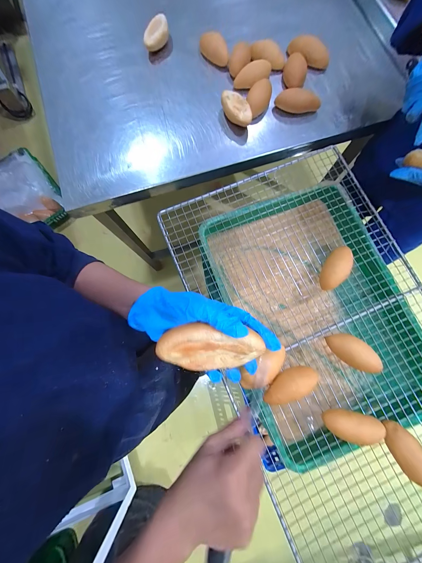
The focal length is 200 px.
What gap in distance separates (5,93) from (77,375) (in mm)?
2269

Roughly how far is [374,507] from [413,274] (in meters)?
0.502

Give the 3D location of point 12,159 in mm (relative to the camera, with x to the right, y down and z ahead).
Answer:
(-1290, -794, 1323)

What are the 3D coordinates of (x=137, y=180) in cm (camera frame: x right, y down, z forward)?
(-19.5, -27.0, 54.2)

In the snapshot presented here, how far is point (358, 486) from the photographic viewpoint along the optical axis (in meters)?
0.412

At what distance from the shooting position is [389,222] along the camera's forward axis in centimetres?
66.4

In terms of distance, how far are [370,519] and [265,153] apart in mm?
843

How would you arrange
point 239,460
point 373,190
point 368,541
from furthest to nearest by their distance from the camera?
point 373,190
point 368,541
point 239,460

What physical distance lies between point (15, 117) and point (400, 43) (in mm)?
2342

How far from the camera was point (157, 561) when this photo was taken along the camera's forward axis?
0.191 meters

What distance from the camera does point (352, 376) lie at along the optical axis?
48.3cm

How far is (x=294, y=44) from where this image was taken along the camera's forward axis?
55.9 cm

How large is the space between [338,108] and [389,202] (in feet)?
1.067

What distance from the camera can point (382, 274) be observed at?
1.625 ft

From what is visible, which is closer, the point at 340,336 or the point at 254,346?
the point at 254,346

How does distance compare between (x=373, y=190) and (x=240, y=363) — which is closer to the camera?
(x=240, y=363)

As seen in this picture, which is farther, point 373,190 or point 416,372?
point 373,190

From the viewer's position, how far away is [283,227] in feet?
1.741

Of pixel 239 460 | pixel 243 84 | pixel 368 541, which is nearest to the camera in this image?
pixel 239 460

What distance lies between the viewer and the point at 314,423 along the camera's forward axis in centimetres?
48.2

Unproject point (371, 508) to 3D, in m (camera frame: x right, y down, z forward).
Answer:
(0.317, 0.448, 0.402)

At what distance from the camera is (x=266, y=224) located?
1.767ft

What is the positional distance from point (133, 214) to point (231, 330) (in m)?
1.279
